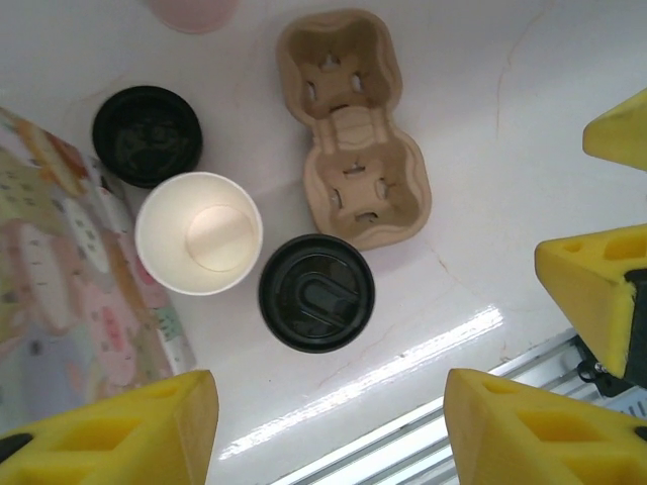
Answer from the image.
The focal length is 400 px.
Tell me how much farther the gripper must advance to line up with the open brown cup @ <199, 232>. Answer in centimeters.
It's 26.2 cm.
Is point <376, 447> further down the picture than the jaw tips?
Yes.
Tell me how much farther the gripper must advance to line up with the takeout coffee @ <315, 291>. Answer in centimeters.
Around 17.2 cm to go.
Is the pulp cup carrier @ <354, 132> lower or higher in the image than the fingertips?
In the image, the pulp cup carrier @ <354, 132> appears higher than the fingertips.
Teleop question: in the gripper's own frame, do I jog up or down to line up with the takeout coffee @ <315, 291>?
It's down in the gripper's frame.
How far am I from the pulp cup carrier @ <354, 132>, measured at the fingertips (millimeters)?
My estimate: 284 mm.
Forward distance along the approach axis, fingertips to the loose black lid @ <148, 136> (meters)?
Looks like 0.295 m.
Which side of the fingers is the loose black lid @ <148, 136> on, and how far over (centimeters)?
Should be 16.4 cm left.
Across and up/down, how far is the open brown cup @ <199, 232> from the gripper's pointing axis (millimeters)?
You'd move 117 mm left and 78 mm down.
